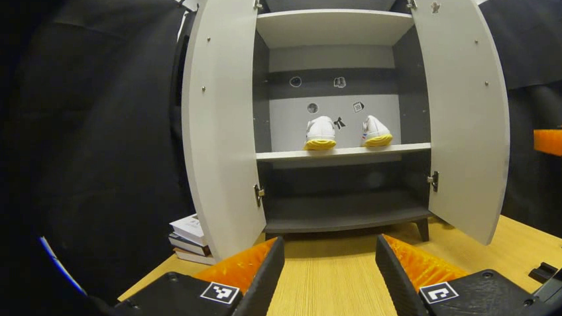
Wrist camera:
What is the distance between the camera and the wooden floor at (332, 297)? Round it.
14 inches.
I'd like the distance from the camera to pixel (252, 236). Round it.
17 inches.
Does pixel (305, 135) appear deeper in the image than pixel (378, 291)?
Yes.
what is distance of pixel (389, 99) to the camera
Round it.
25 inches.
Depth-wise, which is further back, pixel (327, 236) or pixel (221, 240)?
Pixel (327, 236).
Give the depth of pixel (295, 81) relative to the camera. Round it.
28 inches.
